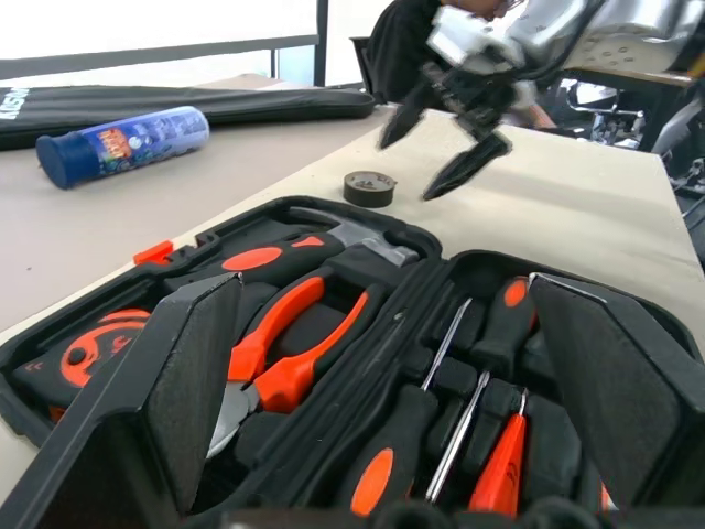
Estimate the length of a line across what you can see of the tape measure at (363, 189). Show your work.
True span: about 4.8 cm
Endpoints: (344, 189), (393, 189)
Span in the image = 393 - 344 = 49 px
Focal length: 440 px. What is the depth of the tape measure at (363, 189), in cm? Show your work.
Distance = focal length * true span / span in the image = 440 * 4.8 / 49 = 43.1 cm
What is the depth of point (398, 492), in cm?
15.6
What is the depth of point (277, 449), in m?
0.16
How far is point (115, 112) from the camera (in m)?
0.53
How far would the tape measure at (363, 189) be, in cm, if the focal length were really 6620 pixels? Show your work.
Distance = focal length * true span / span in the image = 6620 * 4.8 / 49 = 648.5 cm
